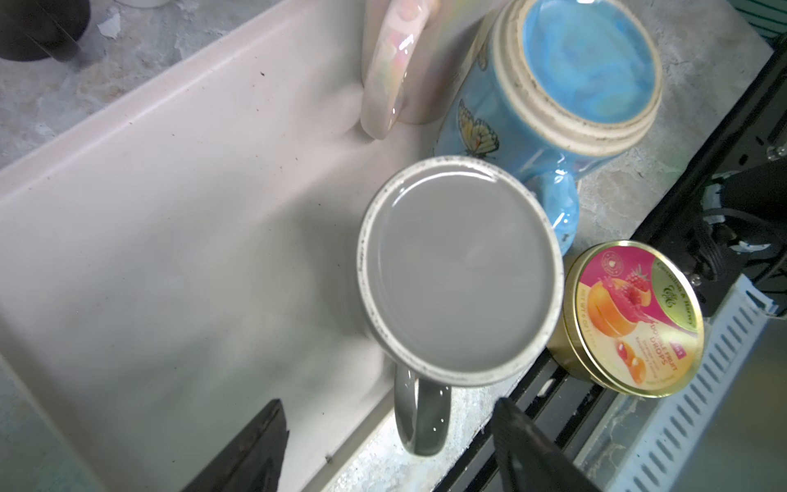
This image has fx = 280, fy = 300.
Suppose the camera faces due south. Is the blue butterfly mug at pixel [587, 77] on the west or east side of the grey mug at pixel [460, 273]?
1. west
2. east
1
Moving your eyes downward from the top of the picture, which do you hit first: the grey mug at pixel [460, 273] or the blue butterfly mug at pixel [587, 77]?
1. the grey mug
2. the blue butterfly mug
2
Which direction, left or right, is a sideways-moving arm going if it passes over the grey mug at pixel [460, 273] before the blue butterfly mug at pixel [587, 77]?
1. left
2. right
2
